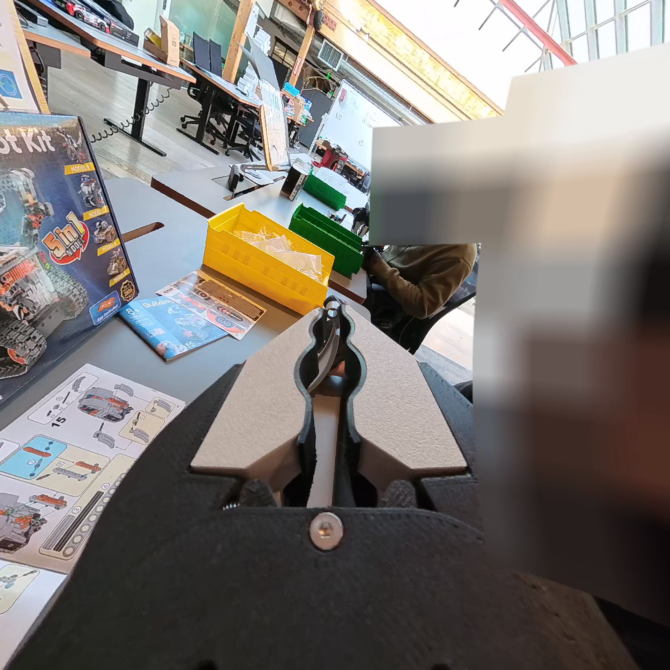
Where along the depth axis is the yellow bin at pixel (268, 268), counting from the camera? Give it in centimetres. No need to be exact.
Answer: 61 centimetres
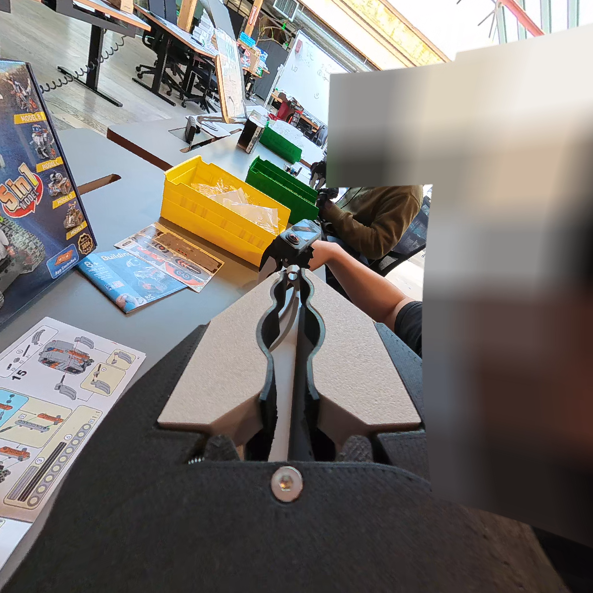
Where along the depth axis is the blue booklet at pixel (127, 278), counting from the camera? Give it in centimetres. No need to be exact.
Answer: 44 centimetres
